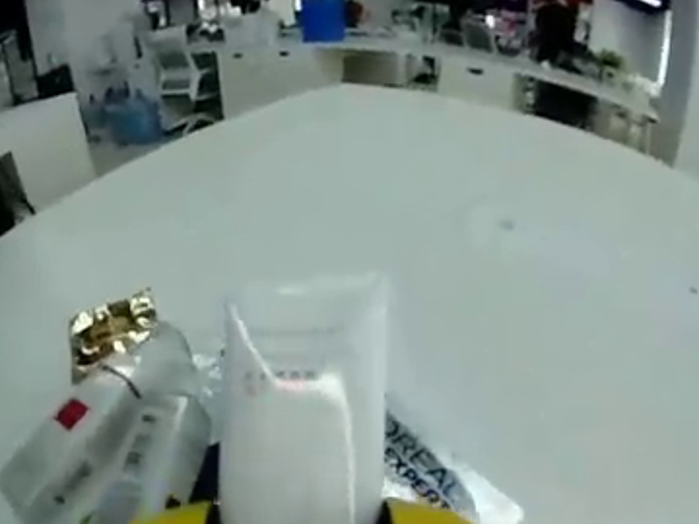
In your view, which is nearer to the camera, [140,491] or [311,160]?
[140,491]

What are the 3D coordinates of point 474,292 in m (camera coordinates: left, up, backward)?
(-0.084, -0.018, -0.264)

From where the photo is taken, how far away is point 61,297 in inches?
9.98

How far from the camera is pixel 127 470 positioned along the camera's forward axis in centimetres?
12.0

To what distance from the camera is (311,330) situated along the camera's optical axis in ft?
0.382

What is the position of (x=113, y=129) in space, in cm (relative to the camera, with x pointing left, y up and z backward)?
(196.4, 122.6, -295.1)

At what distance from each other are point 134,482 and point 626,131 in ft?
11.117

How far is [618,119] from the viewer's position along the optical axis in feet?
8.100

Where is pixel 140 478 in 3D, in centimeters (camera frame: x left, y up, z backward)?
(7.5, -7.7, -11.8)

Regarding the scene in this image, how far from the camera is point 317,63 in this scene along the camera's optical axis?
7.495ft

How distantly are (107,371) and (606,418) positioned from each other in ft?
0.858

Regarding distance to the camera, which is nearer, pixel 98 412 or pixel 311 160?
pixel 98 412

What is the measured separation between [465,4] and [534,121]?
4.247m

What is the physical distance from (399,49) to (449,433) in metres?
2.347

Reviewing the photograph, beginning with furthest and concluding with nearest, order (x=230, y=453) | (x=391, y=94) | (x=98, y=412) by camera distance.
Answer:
1. (x=391, y=94)
2. (x=98, y=412)
3. (x=230, y=453)

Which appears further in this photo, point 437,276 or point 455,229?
point 455,229

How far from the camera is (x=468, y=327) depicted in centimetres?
23.5

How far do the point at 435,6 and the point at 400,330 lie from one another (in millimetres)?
5021

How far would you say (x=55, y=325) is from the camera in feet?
0.750

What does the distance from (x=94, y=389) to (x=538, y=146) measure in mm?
638

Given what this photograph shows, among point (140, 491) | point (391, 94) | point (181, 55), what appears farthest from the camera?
point (181, 55)

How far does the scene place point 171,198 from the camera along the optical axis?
0.387 m

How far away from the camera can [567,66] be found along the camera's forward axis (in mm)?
2871
